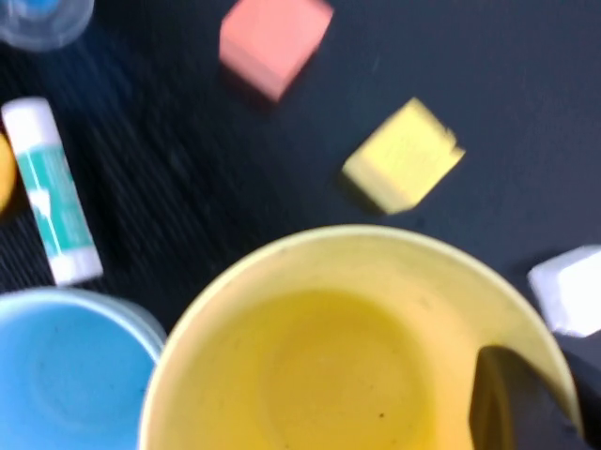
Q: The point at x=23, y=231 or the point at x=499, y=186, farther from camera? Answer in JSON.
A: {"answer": "point at x=499, y=186"}
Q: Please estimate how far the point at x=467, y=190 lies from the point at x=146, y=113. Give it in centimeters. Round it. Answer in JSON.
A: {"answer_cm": 18}
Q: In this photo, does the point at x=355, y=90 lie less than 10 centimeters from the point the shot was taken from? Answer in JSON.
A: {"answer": false}
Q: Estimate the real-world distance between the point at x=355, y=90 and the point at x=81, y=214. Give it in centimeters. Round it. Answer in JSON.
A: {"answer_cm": 15}
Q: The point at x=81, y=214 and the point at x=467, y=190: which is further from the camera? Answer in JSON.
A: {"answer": "point at x=467, y=190"}
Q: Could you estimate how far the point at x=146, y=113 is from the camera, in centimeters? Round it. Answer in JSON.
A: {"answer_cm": 28}
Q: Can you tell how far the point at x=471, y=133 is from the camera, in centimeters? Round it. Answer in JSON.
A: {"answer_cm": 32}
